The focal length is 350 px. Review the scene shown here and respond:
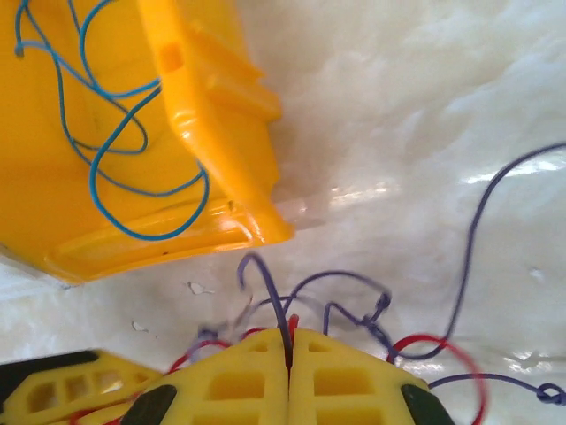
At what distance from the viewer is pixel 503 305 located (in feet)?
0.446

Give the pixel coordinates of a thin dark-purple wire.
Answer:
[276,301]

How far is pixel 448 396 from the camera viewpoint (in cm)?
14.8

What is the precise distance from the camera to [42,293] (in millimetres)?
233

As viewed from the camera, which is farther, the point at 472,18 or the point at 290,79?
the point at 290,79

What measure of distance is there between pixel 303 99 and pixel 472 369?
135 mm

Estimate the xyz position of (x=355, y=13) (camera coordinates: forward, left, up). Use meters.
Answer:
(0.142, -0.030, 0.083)

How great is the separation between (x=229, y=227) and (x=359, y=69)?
0.278ft

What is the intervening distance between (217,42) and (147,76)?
97 millimetres

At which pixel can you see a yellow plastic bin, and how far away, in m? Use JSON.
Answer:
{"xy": [212, 115], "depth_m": 0.092}

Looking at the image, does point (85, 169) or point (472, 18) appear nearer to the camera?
point (472, 18)

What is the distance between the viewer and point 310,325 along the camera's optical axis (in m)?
0.166

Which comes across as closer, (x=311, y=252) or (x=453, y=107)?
(x=453, y=107)

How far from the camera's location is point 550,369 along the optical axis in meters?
0.133

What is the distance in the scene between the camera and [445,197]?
13.9 centimetres

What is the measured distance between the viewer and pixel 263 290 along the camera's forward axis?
173 millimetres

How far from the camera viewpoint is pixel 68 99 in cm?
18.0

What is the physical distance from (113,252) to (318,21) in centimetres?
13.4

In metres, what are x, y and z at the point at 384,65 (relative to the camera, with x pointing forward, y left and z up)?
(0.141, -0.041, 0.061)
